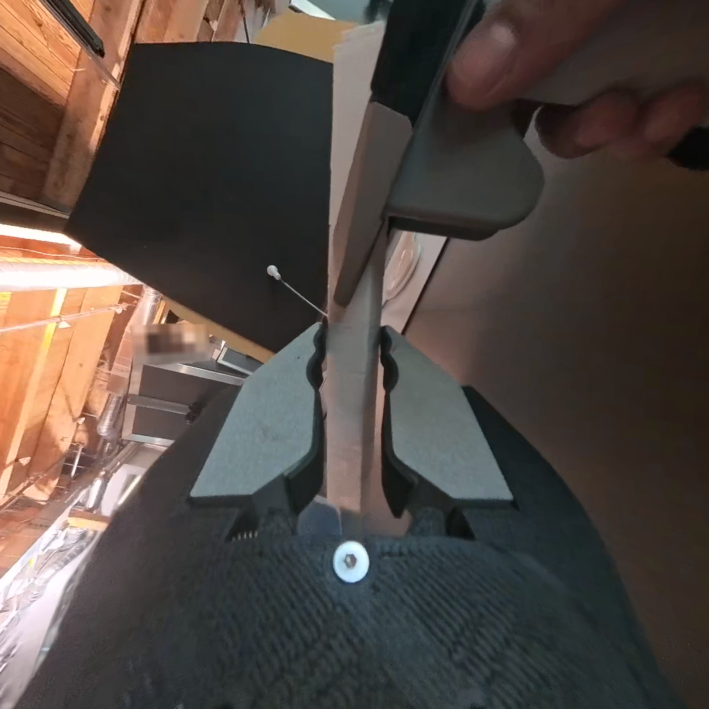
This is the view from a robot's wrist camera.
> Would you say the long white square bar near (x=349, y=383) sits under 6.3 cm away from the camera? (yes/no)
no
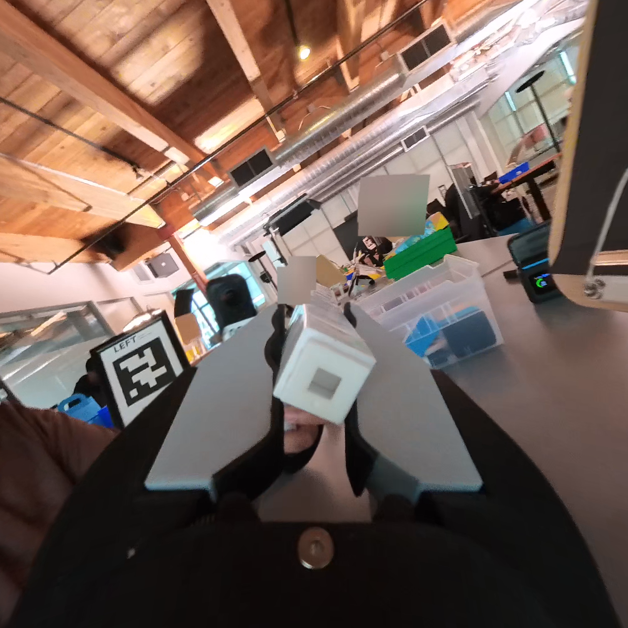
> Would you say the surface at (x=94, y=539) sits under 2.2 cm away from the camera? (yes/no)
no
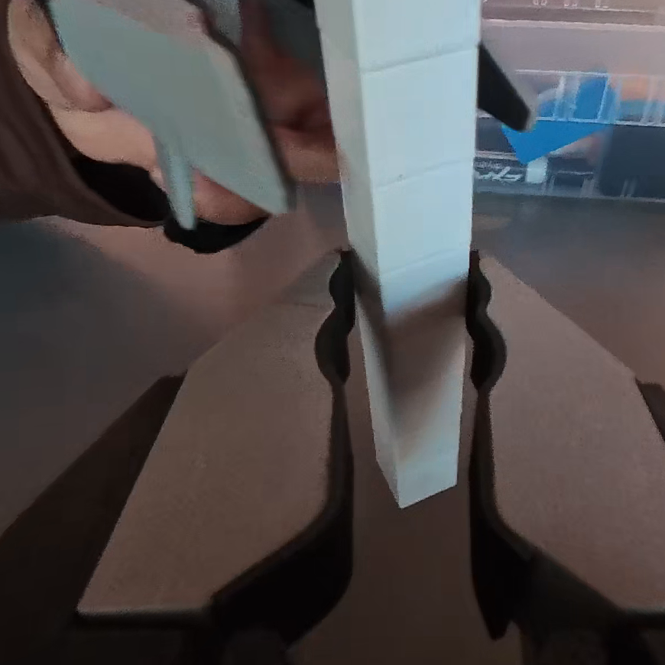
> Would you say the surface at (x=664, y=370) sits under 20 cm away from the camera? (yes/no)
no
